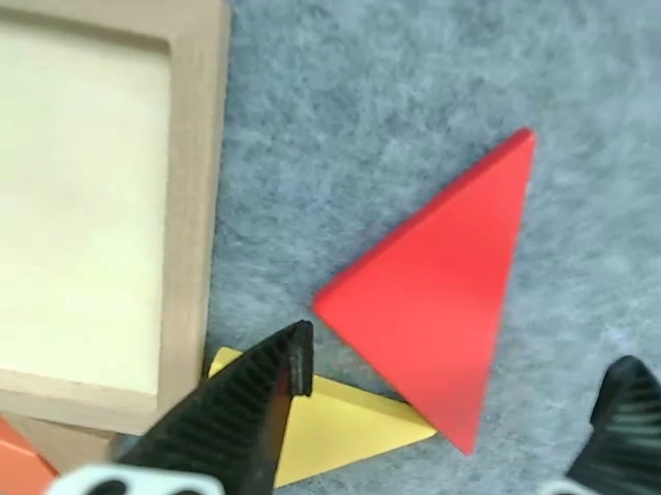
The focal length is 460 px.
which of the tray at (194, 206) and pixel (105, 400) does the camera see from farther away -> pixel (105, 400)
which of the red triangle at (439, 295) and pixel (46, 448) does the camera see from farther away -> pixel (46, 448)
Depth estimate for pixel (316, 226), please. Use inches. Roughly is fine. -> 5
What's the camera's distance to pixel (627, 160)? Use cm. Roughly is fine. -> 11
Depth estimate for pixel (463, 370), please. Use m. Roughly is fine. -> 0.13
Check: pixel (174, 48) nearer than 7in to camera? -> yes
